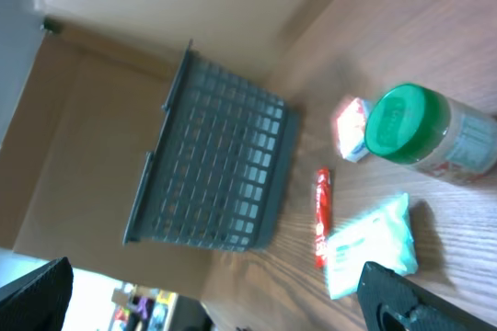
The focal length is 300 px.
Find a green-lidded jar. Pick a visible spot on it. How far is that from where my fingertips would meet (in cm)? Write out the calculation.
Where the fingertips would meet: pixel (214, 273), depth ≈ 9.5 cm
Green-lidded jar: pixel (430, 133), depth ≈ 22.7 cm
Ahead = object depth - fingertip depth = 22.7 - 9.5 = 13.2 cm
Right of the fingertips ≈ 16.5 cm
Down from the fingertips ≈ -5.8 cm
Total distance = √(ahead² + right² + down²) = √(13.2² + 16.5² + (-5.8)²) = 21.9 cm
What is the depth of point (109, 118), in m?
1.010
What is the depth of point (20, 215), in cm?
92.3
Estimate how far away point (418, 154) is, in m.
0.237
